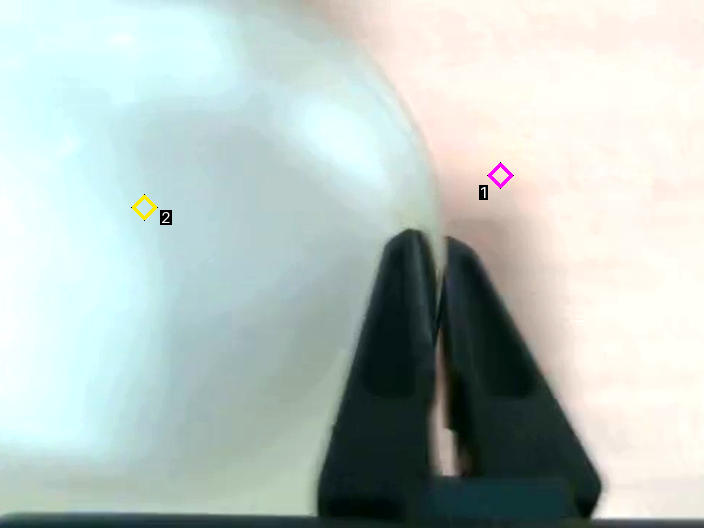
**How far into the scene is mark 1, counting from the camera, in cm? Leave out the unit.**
13.9

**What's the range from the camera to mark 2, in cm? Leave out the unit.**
14.6

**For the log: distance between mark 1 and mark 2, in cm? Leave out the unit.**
10.5

